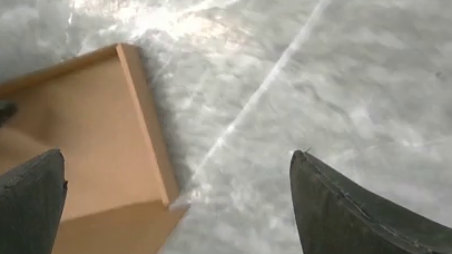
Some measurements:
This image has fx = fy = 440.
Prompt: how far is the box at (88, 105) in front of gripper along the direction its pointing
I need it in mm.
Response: 164 millimeters

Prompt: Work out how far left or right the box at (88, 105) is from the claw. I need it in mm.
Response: Left: 86 millimeters

